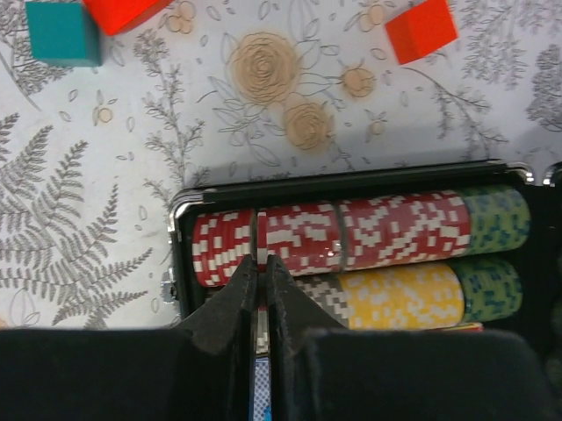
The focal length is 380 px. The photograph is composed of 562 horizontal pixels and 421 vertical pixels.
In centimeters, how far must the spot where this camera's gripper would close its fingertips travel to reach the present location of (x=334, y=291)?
7.4

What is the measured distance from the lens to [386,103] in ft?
0.76

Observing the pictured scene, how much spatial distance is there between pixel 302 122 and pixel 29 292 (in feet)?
0.63

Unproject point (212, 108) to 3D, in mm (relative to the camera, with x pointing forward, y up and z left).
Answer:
(216, 58, 40)

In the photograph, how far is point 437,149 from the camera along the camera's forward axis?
245 mm

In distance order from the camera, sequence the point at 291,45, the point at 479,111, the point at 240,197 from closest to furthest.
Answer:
1. the point at 240,197
2. the point at 291,45
3. the point at 479,111

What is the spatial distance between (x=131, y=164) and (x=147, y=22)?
0.08 meters

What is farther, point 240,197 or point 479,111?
point 479,111

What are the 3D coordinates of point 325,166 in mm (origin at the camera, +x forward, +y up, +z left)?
(235, 27, -27)

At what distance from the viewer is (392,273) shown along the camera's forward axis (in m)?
0.22

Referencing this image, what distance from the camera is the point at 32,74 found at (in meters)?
0.20

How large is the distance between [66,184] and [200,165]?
0.08m

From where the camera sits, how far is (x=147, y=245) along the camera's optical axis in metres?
0.23

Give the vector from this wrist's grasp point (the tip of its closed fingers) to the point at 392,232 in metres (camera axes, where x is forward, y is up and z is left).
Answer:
(0.050, 0.008, -0.065)

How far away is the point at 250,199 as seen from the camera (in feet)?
0.66

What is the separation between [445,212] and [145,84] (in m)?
0.18

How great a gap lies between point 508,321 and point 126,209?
0.775ft

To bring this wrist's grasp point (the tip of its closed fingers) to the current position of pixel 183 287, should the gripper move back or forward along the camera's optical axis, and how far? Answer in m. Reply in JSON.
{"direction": "forward", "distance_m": 0.047}

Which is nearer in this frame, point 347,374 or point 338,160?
point 347,374

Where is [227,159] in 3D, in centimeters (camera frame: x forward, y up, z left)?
(22.4, 3.0, 3.1)

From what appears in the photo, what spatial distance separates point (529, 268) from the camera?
8.82 inches

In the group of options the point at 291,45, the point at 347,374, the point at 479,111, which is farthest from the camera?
the point at 479,111

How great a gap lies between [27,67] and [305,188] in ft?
0.53

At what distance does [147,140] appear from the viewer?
21.4 centimetres

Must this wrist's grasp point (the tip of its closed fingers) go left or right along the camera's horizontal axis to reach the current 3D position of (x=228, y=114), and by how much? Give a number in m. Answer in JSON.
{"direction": "left", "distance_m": 0.023}

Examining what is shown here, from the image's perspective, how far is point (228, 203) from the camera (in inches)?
7.89

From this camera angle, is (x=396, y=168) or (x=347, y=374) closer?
(x=347, y=374)
